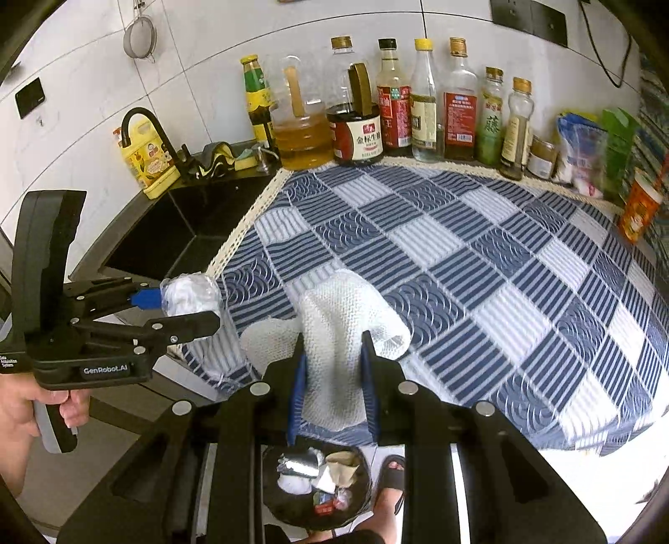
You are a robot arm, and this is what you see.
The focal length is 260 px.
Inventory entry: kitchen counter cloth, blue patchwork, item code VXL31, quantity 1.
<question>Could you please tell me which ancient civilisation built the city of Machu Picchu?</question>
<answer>The Inca</answer>
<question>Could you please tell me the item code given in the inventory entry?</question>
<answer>The item code is VXL31.</answer>
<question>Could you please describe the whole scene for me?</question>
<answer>This is a kitchen corner with a dark sink and a counter covered by a blue and white patchwork-style cloth. A row of bottles stands against the white tiled wall, and a black gripper holds a white cloth in the foreground. A second gripper is held by a hand on the left, and an open bin with rubbish in it sits on the floor below.</answer>
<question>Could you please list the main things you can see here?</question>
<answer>Bottles, patterned cloth, white cloth, sink, tap, bin, grippers</answer>
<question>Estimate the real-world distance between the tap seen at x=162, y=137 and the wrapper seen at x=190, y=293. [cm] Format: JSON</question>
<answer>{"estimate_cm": 61.7}</answer>
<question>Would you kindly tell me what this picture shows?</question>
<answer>A black gripper is holding a white cloth over a kitchen counter covered with a blue and white patterned cloth, with bottles lined up along the wall.</answer>
